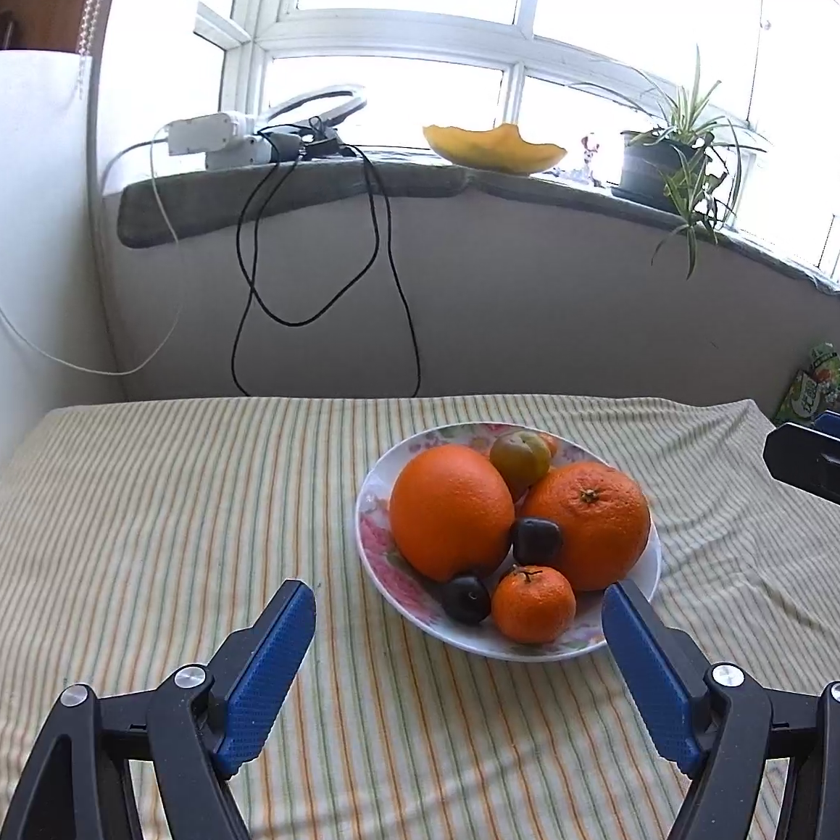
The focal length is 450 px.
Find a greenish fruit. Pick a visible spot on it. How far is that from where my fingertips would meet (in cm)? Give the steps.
Where the fingertips would meet: pixel (457, 582), depth ≈ 13.1 cm
Greenish fruit: pixel (520, 456), depth ≈ 24.2 cm
Ahead = object depth - fingertip depth = 24.2 - 13.1 = 11.1 cm
Right of the fingertips ≈ 3.4 cm
Down from the fingertips ≈ -4.0 cm
Straight-line distance = sqrt(ahead^2 + right^2 + down^2) = sqrt(11.1^2 + 3.4^2 + (-4.0)^2) = 12.3 cm
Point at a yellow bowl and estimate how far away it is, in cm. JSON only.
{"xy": [493, 150], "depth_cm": 40.9}
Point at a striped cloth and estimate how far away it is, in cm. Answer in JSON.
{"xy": [142, 529], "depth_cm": 23.6}
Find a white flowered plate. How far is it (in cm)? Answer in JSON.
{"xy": [372, 522], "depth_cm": 23.5}
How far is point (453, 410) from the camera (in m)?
0.38
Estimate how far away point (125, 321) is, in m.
0.43
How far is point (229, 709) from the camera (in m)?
0.06
